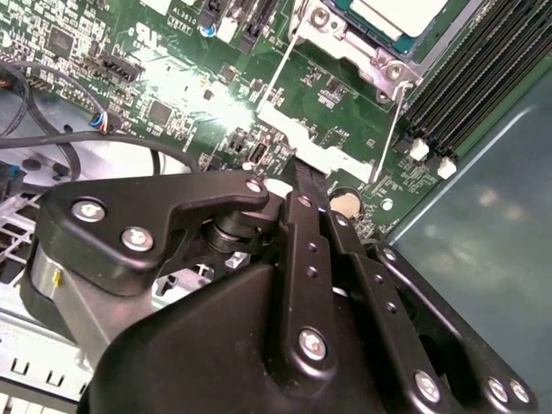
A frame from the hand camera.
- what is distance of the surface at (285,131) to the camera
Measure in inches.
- Approx. 7.4 in.
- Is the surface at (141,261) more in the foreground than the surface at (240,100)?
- Yes.
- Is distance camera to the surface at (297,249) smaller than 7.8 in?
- Yes.
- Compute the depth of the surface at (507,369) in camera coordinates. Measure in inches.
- Approx. 3.5 in.
